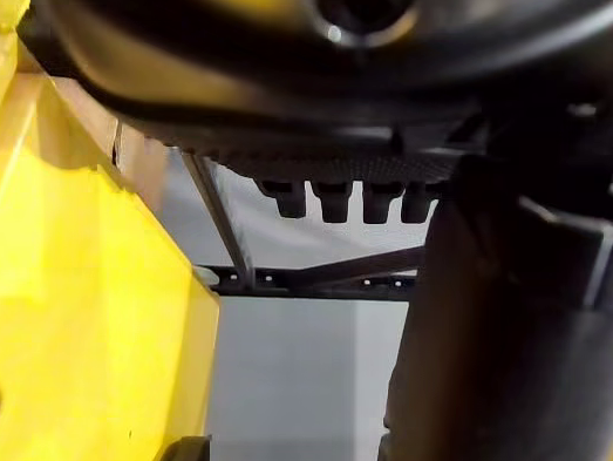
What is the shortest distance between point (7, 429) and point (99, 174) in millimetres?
134

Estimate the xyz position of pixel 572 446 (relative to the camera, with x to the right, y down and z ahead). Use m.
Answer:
(0.040, 0.033, 0.046)

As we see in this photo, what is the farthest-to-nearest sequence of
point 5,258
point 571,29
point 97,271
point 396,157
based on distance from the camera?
point 97,271 → point 5,258 → point 396,157 → point 571,29

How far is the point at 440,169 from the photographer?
6.4cm

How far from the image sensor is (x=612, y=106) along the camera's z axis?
4.8cm

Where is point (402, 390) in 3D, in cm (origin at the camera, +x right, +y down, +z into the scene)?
(1.9, 3.2, 6.6)

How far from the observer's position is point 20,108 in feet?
0.533

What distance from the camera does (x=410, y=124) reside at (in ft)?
0.174

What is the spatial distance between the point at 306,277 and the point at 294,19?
55.0cm

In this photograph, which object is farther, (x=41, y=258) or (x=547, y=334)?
(x=41, y=258)

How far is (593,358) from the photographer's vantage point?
0.043 metres

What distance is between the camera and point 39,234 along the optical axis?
0.173 m

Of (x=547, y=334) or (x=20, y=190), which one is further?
(x=20, y=190)

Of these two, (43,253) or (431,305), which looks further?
(43,253)

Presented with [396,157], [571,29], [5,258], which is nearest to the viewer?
[571,29]

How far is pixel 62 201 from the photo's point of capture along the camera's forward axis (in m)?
0.189

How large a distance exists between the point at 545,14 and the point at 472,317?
0.128 feet

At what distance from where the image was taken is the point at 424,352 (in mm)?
59

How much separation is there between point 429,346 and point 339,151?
0.037 m

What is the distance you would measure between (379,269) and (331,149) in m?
0.461

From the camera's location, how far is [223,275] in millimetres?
593

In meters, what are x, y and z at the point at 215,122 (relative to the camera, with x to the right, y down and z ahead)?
(-0.013, -0.016, 0.057)
